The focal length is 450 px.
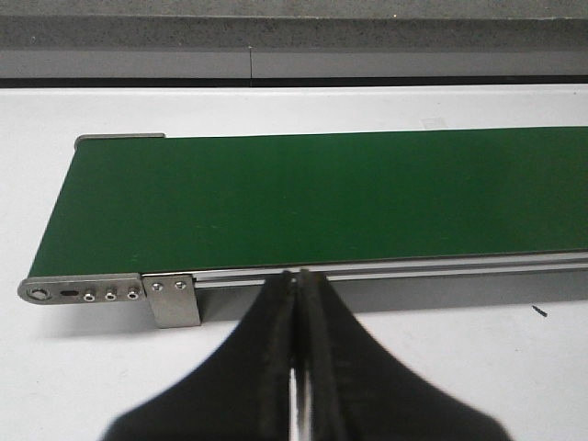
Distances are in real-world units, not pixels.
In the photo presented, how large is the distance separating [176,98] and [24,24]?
0.18m

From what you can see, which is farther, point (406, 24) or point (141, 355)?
point (406, 24)

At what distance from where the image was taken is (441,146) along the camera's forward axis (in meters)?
0.42

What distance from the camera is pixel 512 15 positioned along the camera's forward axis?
0.55 meters

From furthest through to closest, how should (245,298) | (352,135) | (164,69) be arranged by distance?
(164,69), (352,135), (245,298)

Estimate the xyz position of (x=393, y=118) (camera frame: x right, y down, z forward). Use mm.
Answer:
(124, -101, 563)

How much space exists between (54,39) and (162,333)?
0.39m

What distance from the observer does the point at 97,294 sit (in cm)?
30.9

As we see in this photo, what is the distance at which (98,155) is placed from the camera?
39.3 centimetres

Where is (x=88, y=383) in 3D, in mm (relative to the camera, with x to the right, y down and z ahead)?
(-147, 131, 325)

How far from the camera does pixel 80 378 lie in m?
0.33

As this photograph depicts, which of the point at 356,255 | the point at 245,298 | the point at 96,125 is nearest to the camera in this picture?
the point at 356,255

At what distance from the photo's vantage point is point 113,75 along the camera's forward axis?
1.904 ft

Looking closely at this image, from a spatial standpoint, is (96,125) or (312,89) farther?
(312,89)

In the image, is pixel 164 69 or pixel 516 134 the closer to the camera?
pixel 516 134

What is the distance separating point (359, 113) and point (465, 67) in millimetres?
168

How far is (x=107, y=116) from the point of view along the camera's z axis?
1.778 ft

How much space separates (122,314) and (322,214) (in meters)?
0.18

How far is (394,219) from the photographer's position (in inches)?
13.90

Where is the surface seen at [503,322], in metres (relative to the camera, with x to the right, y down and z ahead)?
(0.171, 0.100, 0.373)

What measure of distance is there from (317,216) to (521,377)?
194mm

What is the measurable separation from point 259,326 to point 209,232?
0.26 m

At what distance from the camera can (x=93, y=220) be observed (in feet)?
1.12
